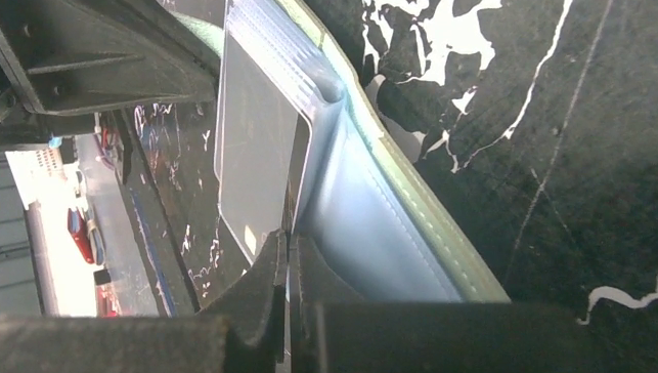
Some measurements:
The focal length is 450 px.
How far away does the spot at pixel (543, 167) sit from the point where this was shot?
9.1 centimeters
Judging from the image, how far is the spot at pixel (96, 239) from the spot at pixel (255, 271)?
84.9 centimeters
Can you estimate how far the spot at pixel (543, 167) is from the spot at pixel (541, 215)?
1.0 centimeters
